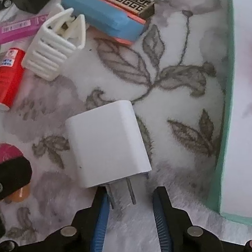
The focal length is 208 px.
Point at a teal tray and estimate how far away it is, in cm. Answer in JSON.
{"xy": [249, 153], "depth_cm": 11.9}
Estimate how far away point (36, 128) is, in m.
0.146
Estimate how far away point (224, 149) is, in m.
0.096
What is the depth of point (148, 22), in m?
0.152
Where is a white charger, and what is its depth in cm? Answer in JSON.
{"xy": [107, 147], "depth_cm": 10.8}
